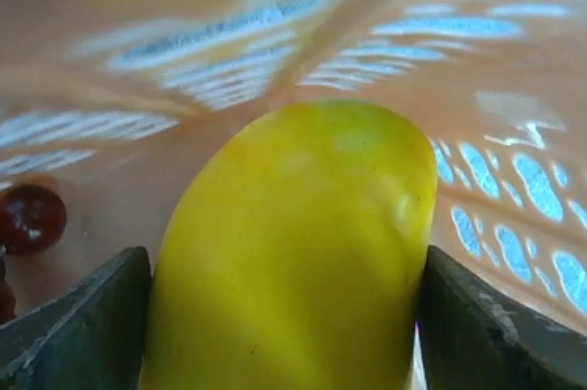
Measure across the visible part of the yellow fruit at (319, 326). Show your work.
Physical size: about 5.6 cm
Edge pixels: (151, 307), (413, 338)
Size in pixels = sqrt((413 - 151)^2 + (338 - 307)^2) = 264 px
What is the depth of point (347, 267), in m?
0.121
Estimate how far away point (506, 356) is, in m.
0.084
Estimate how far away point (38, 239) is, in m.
0.155
